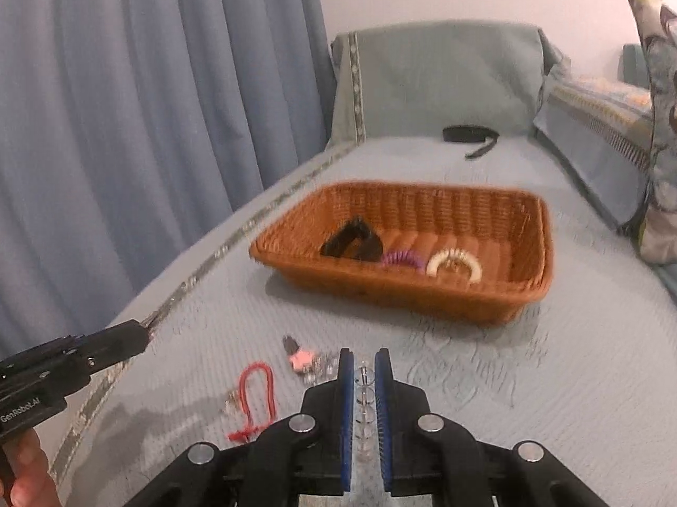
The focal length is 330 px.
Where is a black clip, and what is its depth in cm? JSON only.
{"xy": [355, 229], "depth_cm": 33.5}
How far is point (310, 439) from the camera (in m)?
0.07
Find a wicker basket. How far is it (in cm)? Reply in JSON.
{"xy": [504, 226], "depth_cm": 35.5}
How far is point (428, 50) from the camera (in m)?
0.91
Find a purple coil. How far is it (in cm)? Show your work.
Location: (402, 257)
Edges: (383, 255), (424, 262)
Span in pixels = √((424 − 383)² + (262 − 255)²) = 42 px
Physical span ≈ 4.2 cm
Depth = focal length × physical span ÷ span in pixels = 330 × 4.2 ÷ 42 = 33.0 cm
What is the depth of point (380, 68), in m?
0.99
